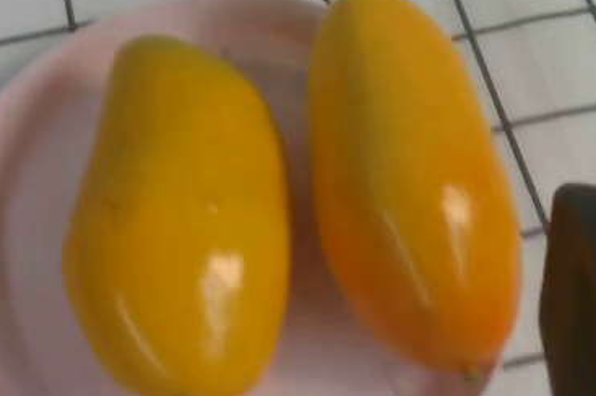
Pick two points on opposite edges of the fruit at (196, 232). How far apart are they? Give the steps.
True span: about 6.2 cm
Opposite edges: (76, 200), (289, 258)
Span in pixels = sqrt((289 - 76)^2 + (258 - 200)^2) = 221 px
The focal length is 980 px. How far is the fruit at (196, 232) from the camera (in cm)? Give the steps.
Distance from the camera = focal length * true span / span in pixels = 980 * 6.2 / 221 = 27.5 cm
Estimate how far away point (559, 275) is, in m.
0.103
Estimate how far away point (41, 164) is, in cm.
34.4
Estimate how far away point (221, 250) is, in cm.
25.6
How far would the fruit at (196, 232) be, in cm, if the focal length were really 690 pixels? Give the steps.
Distance from the camera = focal length * true span / span in pixels = 690 * 6.2 / 221 = 19.4 cm
